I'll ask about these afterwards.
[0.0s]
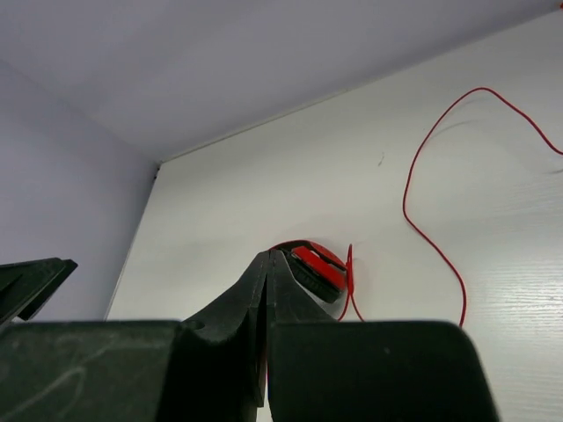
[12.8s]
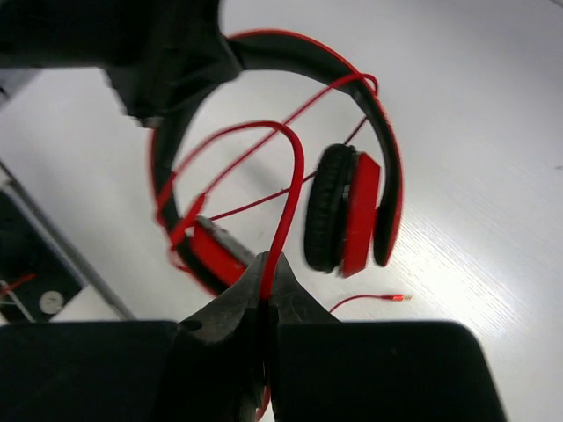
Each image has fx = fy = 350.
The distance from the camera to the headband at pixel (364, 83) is 9 inches.
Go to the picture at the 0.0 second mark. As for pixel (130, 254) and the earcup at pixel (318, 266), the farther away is pixel (130, 254).
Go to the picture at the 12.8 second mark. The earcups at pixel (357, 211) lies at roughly 8 inches from the camera.
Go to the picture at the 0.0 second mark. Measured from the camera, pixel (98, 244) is 34 inches away.
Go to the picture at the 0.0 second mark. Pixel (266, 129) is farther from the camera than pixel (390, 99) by 7 inches.
